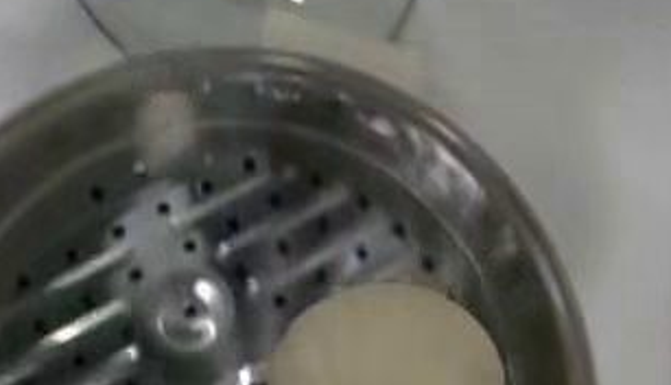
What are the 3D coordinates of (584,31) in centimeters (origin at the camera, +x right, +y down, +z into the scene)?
(21.1, -13.5, 60.9)

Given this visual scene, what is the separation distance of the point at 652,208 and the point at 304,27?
36.7cm

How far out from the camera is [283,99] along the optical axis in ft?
1.14

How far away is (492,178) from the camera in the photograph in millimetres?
316

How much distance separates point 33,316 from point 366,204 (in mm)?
174

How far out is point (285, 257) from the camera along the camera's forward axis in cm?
36.9

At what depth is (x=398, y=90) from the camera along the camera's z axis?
0.32 metres

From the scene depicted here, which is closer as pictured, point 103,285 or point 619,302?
point 103,285

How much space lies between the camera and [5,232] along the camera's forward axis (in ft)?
1.12

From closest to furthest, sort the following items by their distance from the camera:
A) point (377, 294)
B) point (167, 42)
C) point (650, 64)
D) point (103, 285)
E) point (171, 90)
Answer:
point (377, 294) < point (171, 90) < point (103, 285) < point (167, 42) < point (650, 64)

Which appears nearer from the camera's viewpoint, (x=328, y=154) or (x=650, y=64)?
(x=328, y=154)

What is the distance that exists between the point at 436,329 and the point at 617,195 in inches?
15.89

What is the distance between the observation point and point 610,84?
60.0 cm

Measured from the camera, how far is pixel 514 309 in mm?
327

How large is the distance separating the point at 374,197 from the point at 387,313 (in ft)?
0.53

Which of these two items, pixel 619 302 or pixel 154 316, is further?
pixel 619 302

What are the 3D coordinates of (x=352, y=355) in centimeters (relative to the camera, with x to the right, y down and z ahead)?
(0.5, 5.0, 21.8)

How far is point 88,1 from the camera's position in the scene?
21.39 inches

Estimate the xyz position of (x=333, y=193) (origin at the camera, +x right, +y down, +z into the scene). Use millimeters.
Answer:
(-1, 1, 380)

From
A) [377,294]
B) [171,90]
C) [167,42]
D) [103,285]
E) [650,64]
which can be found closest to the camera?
[377,294]

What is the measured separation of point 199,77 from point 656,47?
0.46 m

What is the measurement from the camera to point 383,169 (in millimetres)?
378

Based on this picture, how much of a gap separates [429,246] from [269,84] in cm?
12.0
